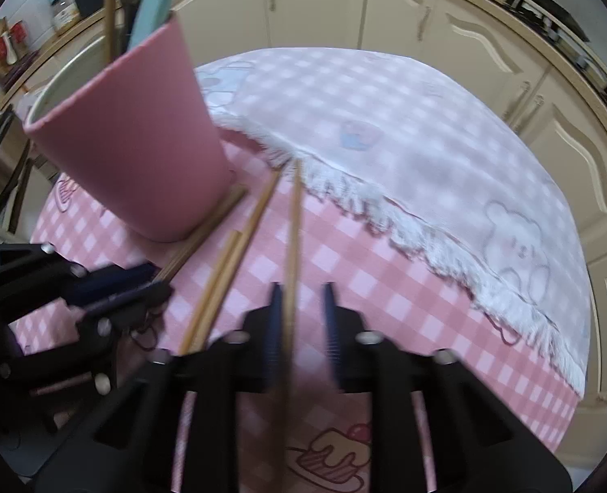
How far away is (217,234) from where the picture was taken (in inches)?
5.54

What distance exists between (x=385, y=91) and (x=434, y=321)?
18.4 cm

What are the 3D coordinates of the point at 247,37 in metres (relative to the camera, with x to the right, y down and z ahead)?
(-0.226, -0.821, 0.717)

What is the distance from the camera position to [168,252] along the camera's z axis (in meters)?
0.138

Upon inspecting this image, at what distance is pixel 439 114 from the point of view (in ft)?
0.555

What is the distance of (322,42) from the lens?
84.0cm

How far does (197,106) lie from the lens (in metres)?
0.091

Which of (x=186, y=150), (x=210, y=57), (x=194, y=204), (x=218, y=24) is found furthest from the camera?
(x=210, y=57)

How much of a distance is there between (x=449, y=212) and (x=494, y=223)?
0.131 ft

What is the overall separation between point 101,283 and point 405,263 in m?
0.165

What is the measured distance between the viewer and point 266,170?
0.154 meters

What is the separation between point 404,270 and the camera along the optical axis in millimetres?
132

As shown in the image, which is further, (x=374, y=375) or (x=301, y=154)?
(x=301, y=154)

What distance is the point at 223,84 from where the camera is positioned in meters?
0.186

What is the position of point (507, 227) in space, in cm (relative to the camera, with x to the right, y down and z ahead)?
(14.5, -1.1, 13.4)

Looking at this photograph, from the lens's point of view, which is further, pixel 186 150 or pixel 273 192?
pixel 273 192

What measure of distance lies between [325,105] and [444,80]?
0.144 metres

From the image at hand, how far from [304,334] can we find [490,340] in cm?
11.6

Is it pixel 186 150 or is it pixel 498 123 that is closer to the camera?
pixel 186 150

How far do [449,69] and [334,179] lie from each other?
749 mm

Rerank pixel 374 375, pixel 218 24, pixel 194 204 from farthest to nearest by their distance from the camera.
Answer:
pixel 218 24 → pixel 194 204 → pixel 374 375

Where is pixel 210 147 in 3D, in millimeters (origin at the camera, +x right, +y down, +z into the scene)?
(-47, -49, 114)

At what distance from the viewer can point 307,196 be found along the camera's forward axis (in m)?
0.147
